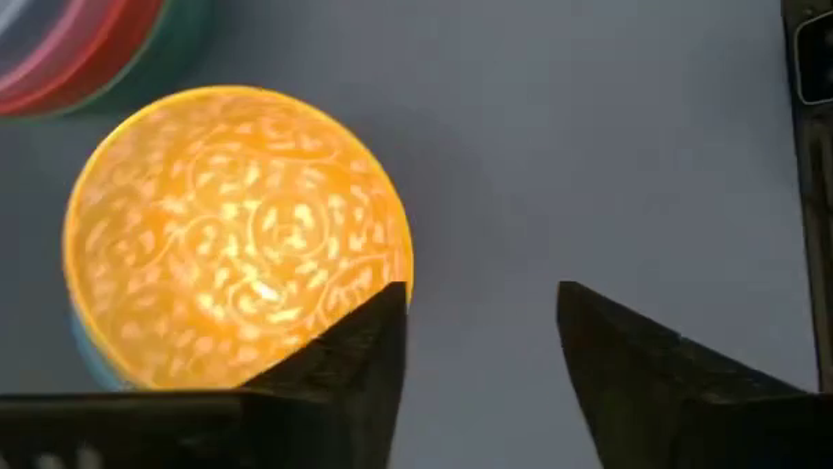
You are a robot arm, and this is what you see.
You're looking through the wrist camera. How would you move to aim straight at the red bowl at pixel [102, 57]? Answer in millimetres. left by 145, up by 58
At what distance from the camera does the red bowl at pixel [102, 57] appear? Answer in millimetres. Digits only. 175
